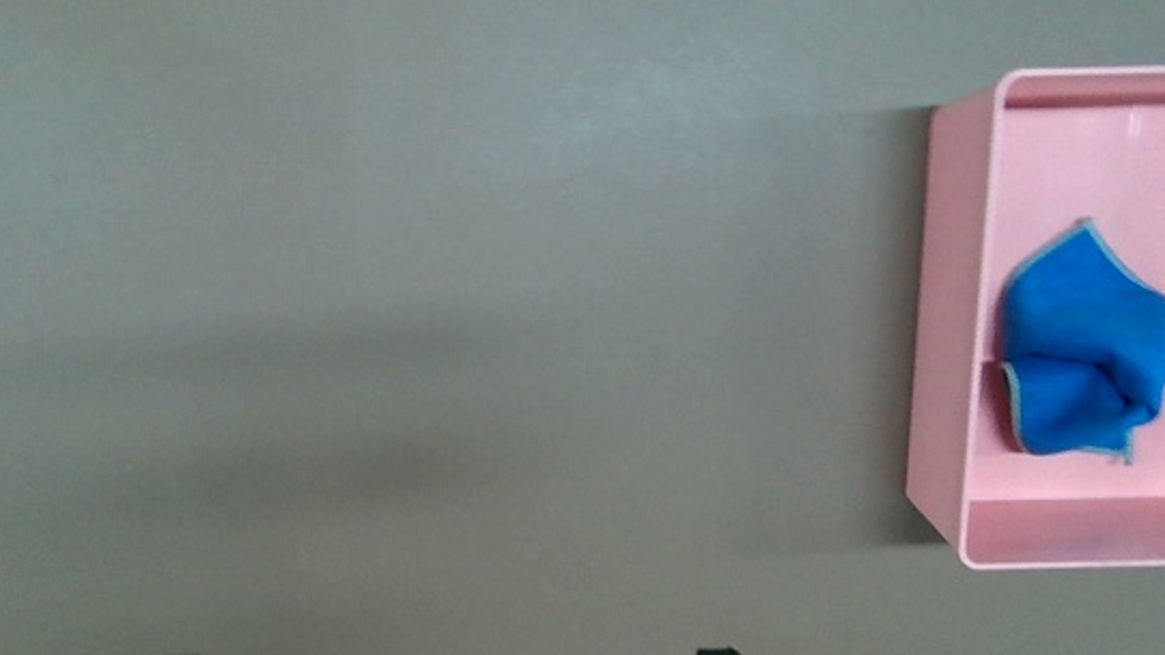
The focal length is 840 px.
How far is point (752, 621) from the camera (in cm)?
67.5
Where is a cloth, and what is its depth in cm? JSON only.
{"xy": [1095, 345], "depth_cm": 55.8}
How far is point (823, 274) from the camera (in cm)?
62.1
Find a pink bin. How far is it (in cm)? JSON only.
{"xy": [1047, 151], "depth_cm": 60.2}
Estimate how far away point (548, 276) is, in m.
0.623
